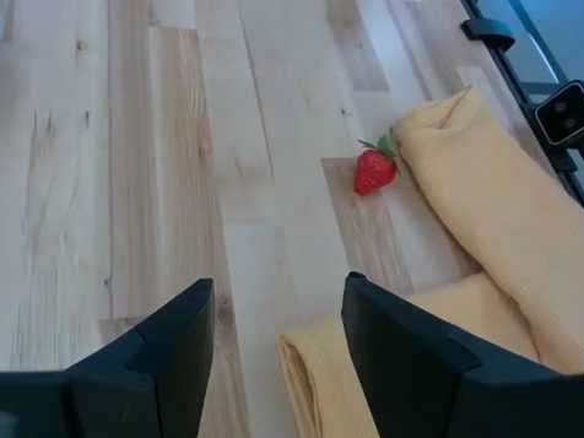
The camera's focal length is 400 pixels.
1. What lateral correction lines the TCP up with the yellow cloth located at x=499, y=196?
right by 19.8 cm
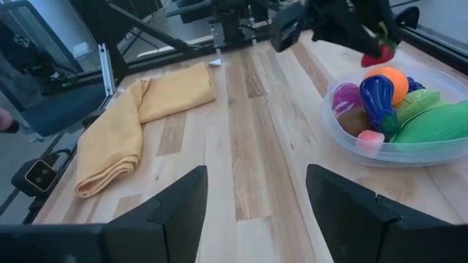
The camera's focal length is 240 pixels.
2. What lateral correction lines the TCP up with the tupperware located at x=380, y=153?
right by 15.2 cm
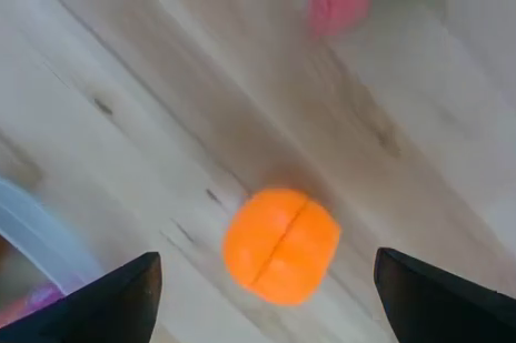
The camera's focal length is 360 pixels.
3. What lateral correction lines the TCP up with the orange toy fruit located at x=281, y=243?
right by 1.0 cm
